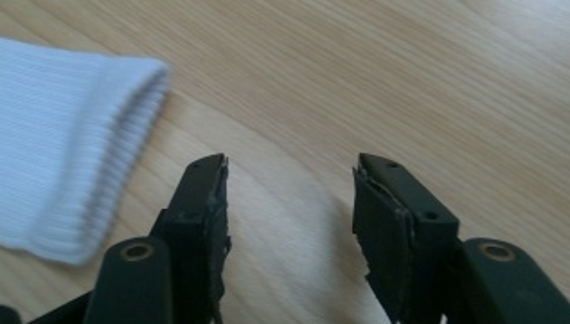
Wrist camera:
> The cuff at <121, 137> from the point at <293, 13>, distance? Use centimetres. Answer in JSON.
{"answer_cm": 8.3}
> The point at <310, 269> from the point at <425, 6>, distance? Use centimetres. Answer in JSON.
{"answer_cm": 11.4}
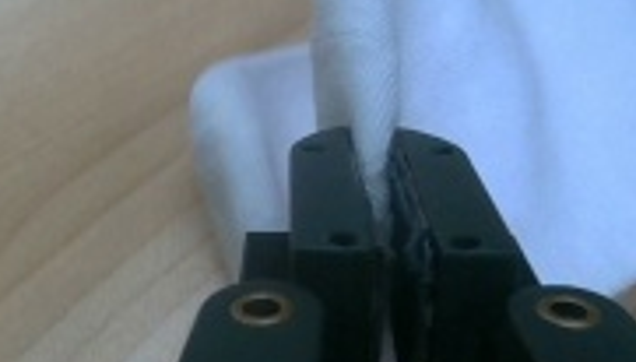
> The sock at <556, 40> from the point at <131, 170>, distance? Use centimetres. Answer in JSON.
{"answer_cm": 9.8}
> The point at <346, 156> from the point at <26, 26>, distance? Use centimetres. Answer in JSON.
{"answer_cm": 11.2}
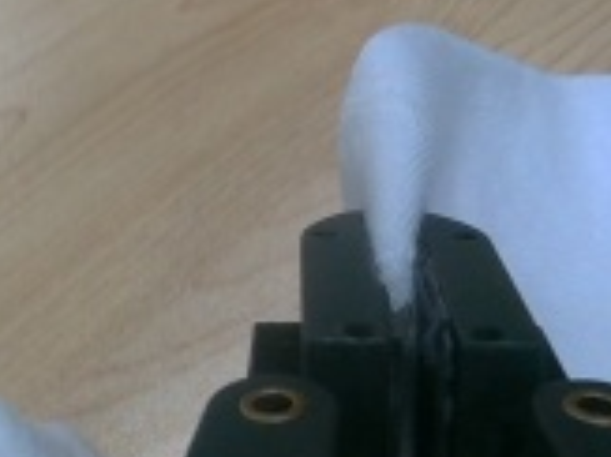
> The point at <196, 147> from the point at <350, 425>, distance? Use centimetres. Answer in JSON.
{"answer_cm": 8.1}
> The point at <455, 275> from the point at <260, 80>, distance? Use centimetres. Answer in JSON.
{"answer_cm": 7.7}
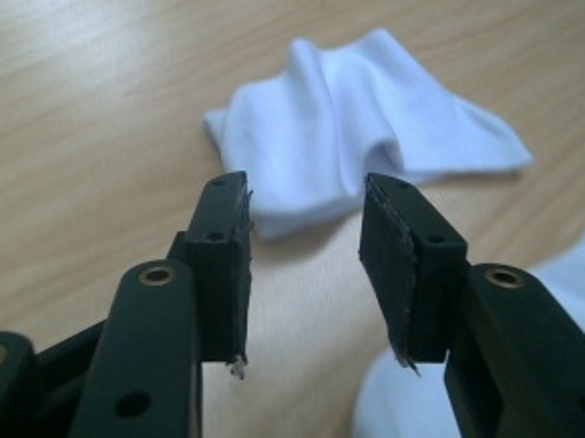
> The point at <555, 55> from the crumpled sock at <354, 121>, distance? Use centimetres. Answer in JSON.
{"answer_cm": 14.1}
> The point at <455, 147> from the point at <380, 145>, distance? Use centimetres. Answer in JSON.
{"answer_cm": 3.6}
